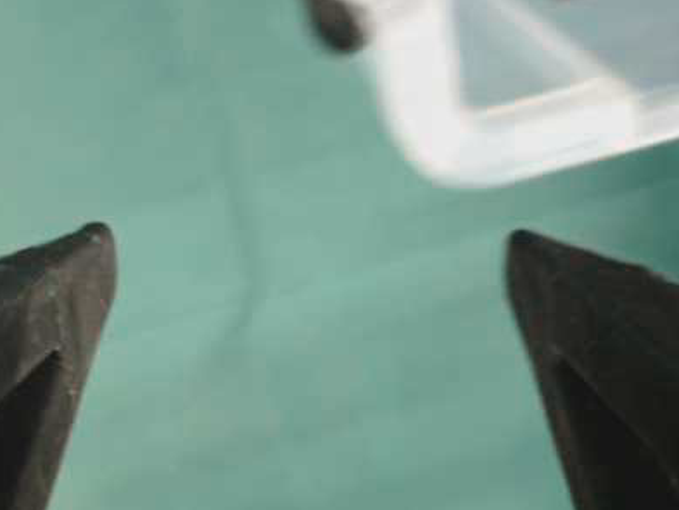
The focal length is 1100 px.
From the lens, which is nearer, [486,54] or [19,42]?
[486,54]

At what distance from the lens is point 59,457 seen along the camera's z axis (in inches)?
5.72

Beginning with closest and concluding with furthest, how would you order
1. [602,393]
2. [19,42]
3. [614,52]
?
1. [602,393]
2. [614,52]
3. [19,42]

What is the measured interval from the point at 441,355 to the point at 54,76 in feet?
0.64

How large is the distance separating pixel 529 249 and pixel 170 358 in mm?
301

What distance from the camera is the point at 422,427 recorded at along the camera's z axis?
479 millimetres

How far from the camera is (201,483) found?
1.534 ft

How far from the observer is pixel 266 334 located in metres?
0.44

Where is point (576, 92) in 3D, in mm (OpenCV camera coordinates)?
(56, -39, 263)

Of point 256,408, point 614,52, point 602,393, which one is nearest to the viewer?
point 602,393

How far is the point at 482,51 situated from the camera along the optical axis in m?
0.29

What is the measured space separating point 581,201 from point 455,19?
14.8 cm

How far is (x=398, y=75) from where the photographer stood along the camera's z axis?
0.24 m

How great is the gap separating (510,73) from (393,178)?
0.473 ft

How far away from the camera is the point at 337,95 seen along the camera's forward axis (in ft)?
1.31

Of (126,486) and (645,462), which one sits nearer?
(645,462)

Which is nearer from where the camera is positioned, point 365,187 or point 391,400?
point 365,187

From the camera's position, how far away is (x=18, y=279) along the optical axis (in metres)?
0.13

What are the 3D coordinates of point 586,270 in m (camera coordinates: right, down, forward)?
(0.030, 0.002, 0.137)

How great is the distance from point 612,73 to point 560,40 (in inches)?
0.99

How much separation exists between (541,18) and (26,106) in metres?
0.18

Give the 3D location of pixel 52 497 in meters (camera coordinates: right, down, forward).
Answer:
(-0.119, 0.100, 0.456)

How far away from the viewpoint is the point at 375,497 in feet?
1.61
